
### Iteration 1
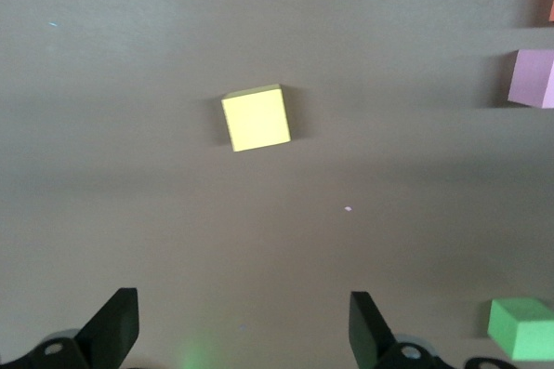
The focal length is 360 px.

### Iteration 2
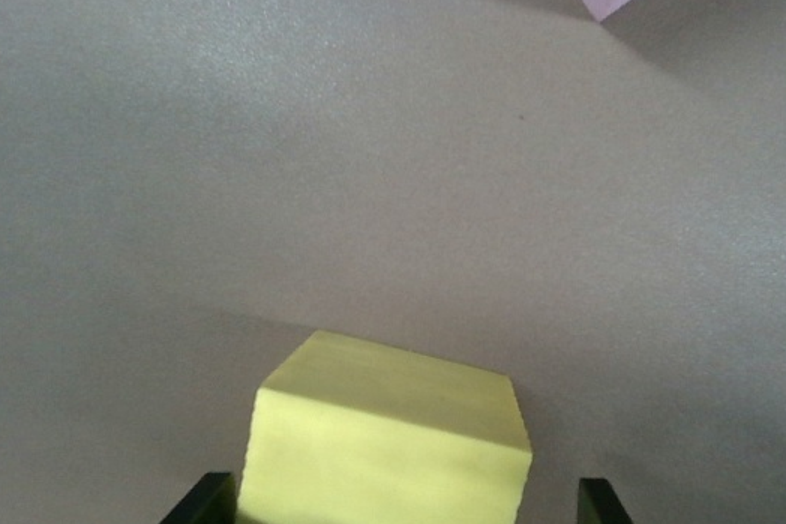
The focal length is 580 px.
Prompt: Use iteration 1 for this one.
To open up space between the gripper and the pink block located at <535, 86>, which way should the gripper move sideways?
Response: left

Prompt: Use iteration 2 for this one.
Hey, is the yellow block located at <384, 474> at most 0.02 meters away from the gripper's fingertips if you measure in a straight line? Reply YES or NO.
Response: NO

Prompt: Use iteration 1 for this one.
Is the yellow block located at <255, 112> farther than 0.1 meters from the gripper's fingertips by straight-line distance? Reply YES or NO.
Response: YES

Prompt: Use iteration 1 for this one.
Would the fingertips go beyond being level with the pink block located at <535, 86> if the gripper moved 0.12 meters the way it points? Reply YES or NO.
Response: NO

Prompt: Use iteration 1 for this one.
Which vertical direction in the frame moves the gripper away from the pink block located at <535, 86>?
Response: down

